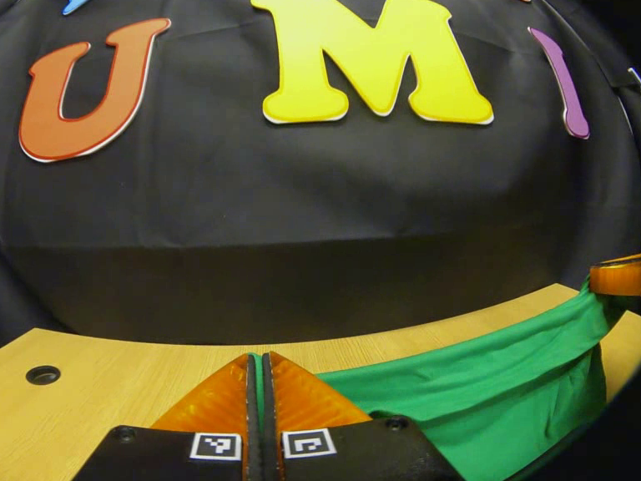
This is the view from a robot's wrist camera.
1. Find the distance between the tabletop at column 98, row 389 and the camera. Use a full sentence.
The image puts the tabletop at column 98, row 389 at a depth of 17.9 cm.
2. Find the distance between pixel column 103, row 334 and the camera. Use a full sentence.
The image puts pixel column 103, row 334 at a depth of 28.9 cm.
3. Find the distance between pixel column 75, row 127 and the camera. Use a full sentence.
The image puts pixel column 75, row 127 at a depth of 22.4 cm.
4. Find the distance between pixel column 312, row 188 and the camera. Use a full sentence.
The image puts pixel column 312, row 188 at a depth of 29.2 cm.
5. Find the distance between pixel column 290, row 211 and the camera. Use a full sentence.
The image puts pixel column 290, row 211 at a depth of 29.1 cm.
6. Find the distance between pixel column 76, row 373 and the camera. Use a full sentence.
The image puts pixel column 76, row 373 at a depth of 18.8 cm.
7. What distance is pixel column 103, row 320 from the camera at? Use a full sentence.
The range from the camera to pixel column 103, row 320 is 28.2 cm.
